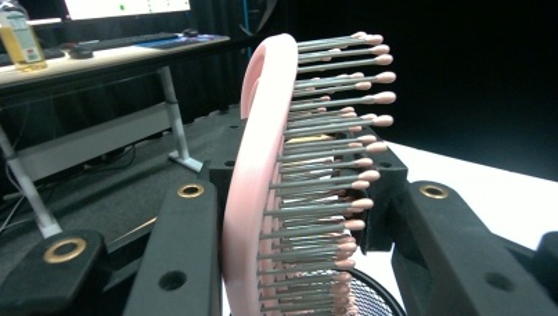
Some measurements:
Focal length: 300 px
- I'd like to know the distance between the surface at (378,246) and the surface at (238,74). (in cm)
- It comes to 249.0 cm.
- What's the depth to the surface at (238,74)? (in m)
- I'd estimate 2.449 m.
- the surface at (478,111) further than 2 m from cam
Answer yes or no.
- no
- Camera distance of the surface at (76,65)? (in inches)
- The camera is 36.3 in from the surface at (76,65).
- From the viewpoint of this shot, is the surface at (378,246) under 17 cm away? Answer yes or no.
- yes
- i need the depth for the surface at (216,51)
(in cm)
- Looks like 116.9 cm.
